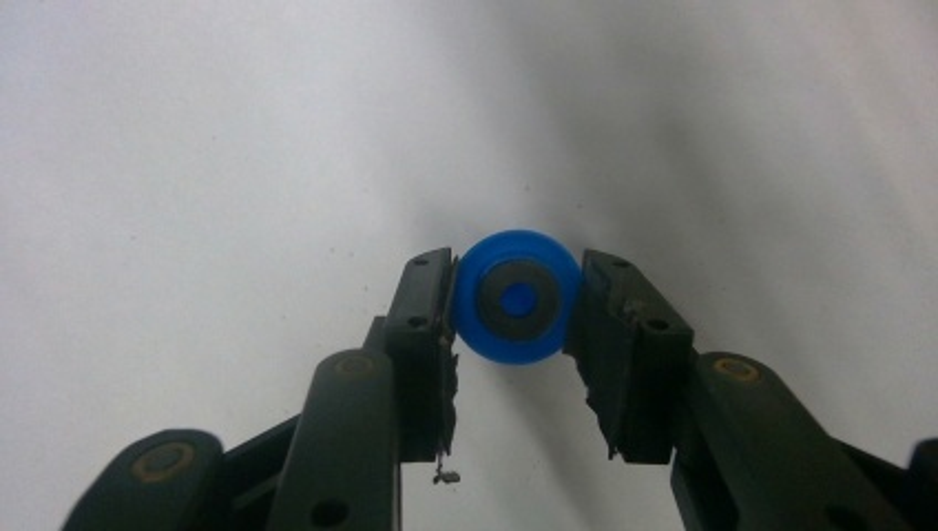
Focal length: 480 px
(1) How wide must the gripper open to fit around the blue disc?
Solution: 2.2 centimeters
